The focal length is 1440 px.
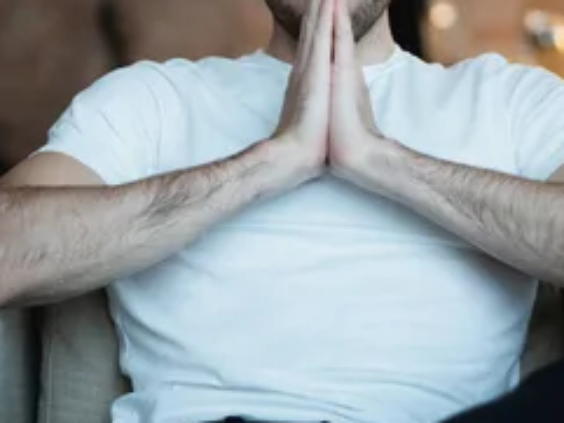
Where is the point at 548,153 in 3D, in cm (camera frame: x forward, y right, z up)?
(162, 30, 7)

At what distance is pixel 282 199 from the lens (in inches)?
63.3

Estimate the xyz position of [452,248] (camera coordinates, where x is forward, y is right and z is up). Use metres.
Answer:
(1.58, 0.19, -0.04)

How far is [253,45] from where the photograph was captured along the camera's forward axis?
7.52 meters

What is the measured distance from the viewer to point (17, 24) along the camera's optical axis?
25.3ft

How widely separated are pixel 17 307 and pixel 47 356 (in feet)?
0.37

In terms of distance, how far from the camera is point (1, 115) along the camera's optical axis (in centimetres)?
776

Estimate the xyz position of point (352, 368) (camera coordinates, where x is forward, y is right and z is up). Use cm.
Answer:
(149, 7, -16)

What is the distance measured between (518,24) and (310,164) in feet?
20.2

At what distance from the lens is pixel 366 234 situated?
1581mm

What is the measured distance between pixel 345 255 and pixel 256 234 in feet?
0.33

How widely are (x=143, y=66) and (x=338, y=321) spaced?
0.42 meters

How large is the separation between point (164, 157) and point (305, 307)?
276 mm

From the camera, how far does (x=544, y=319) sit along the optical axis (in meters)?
1.69

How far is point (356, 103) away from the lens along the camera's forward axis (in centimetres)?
157

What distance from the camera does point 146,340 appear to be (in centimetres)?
157

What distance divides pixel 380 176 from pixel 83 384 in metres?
0.41

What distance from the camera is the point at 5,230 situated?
4.80 ft
